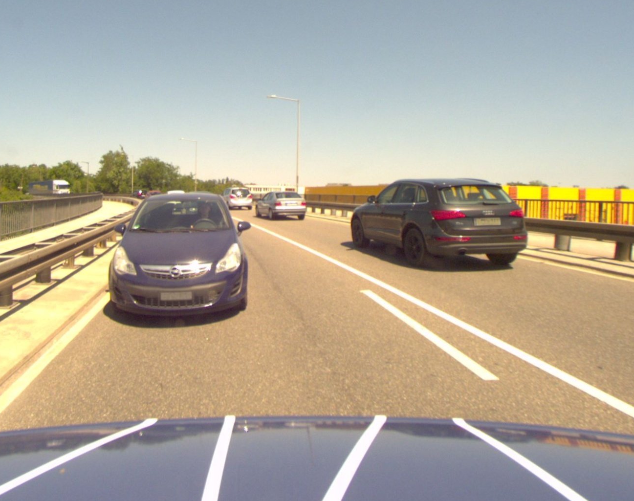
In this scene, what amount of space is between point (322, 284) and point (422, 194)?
2.80m

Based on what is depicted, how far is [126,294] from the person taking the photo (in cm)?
460

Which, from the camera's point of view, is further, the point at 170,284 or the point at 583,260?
the point at 583,260

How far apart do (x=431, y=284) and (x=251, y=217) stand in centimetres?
1710

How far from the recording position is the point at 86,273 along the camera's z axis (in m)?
7.60

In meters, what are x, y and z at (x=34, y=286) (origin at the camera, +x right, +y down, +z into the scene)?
(-4.08, 0.55, 5.90)

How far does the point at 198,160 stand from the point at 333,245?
5283 centimetres

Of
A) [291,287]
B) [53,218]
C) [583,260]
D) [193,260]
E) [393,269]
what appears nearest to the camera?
[193,260]

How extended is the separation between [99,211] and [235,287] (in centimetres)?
2321

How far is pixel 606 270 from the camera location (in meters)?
9.13

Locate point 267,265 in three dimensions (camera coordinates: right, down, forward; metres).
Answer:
(-1.11, 0.33, 9.59)

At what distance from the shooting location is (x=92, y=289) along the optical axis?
266 inches

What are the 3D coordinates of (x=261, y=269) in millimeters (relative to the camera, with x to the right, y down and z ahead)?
(-1168, 387, 9136)

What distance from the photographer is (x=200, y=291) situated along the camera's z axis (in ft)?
15.5

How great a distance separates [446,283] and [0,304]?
6.60 meters

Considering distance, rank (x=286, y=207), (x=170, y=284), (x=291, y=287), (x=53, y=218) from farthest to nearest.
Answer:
(x=286, y=207)
(x=53, y=218)
(x=291, y=287)
(x=170, y=284)

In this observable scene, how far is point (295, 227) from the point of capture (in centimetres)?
1802

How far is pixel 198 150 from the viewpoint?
60.7 metres

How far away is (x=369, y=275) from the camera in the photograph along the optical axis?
857 centimetres

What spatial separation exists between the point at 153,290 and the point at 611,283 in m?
7.39

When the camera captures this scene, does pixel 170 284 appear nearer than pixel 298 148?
Yes

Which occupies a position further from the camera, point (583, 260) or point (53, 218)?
point (53, 218)

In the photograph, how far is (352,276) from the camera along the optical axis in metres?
8.46
